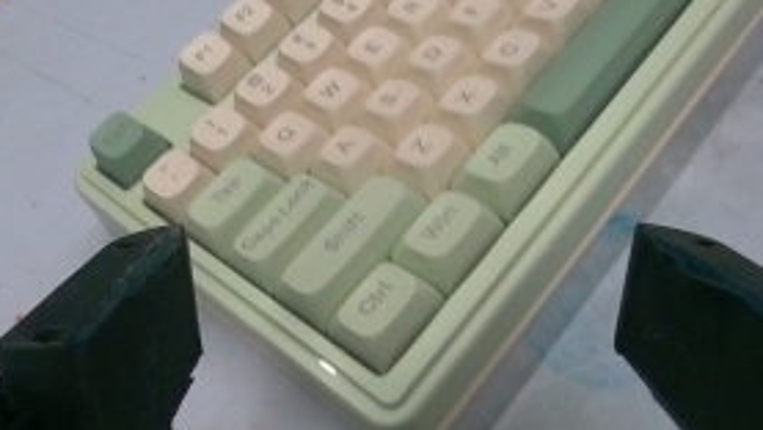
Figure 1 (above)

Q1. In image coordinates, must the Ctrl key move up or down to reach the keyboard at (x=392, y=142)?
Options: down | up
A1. up

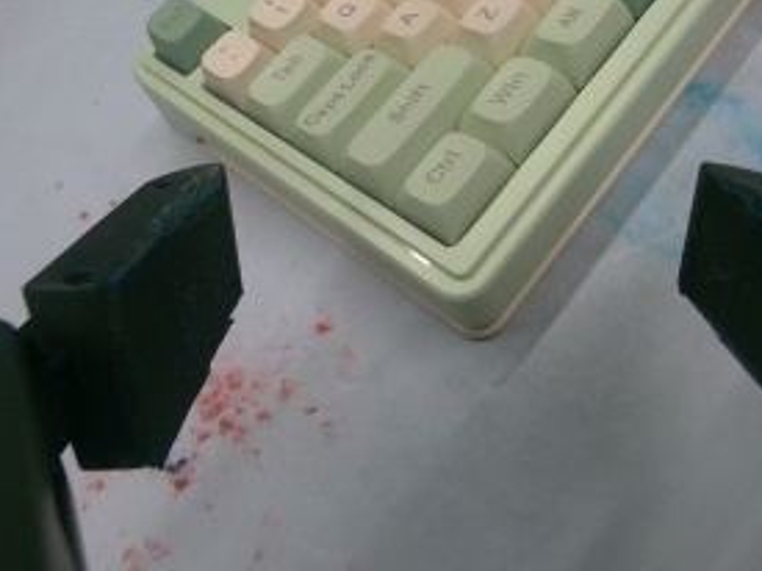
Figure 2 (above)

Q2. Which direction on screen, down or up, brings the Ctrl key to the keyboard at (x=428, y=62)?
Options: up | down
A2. up

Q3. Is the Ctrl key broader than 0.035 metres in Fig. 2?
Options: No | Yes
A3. No

